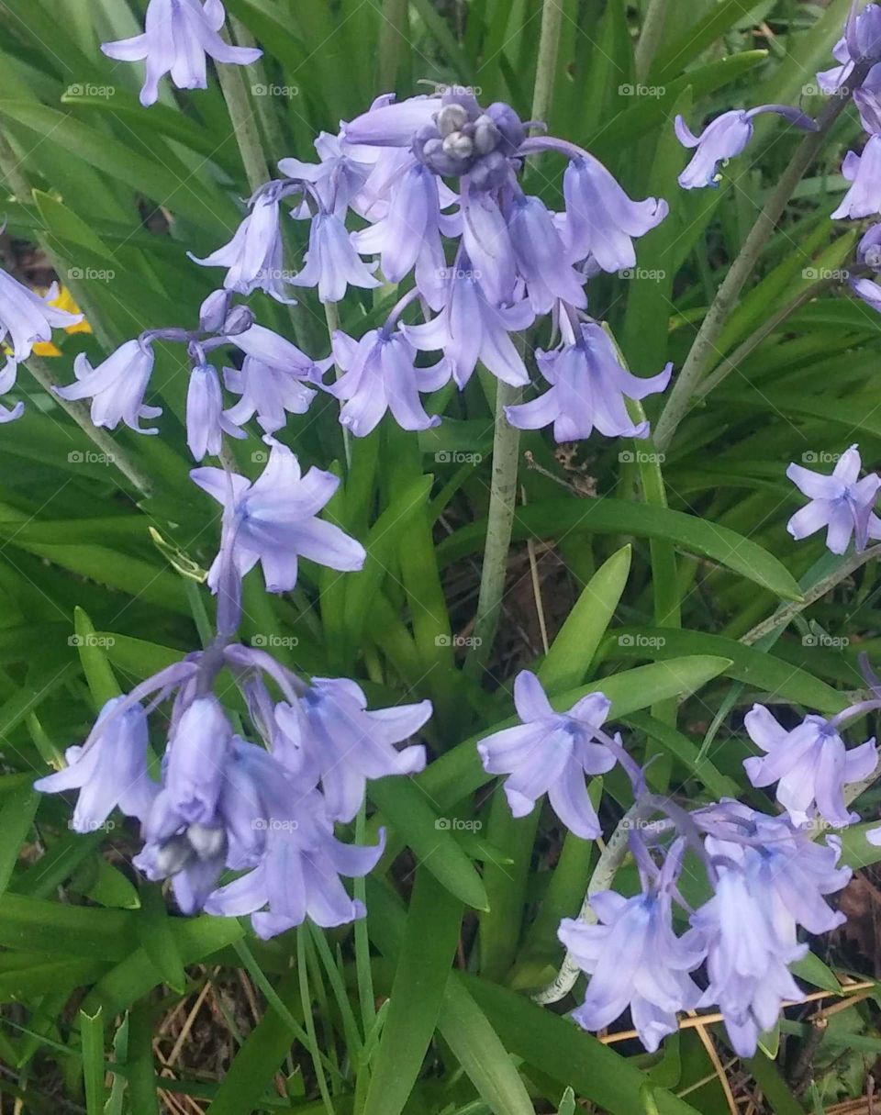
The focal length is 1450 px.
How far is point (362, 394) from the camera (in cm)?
22.4
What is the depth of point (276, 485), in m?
0.18
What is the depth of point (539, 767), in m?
0.20
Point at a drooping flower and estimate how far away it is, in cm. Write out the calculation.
Position in the image: (636, 958)
Opposite edges: (649, 1052), (676, 841)
Size in pixels = sqrt((676 - 649)^2 + (1052 - 841)^2) = 213 px
True size ≈ 2.8 cm
Depth = focal length * true size / size in pixels = 1450 * 2.8 / 213 = 19.1 cm
